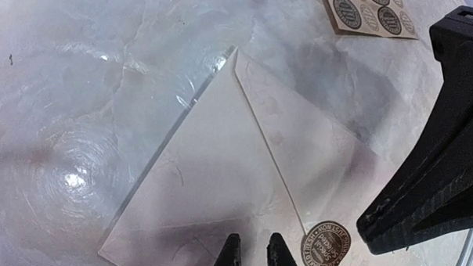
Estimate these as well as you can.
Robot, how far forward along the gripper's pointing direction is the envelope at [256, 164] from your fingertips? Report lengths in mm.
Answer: Approx. 36 millimetres
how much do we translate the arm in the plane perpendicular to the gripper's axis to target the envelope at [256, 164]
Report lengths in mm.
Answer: Right by 1 millimetre, up by 10 millimetres
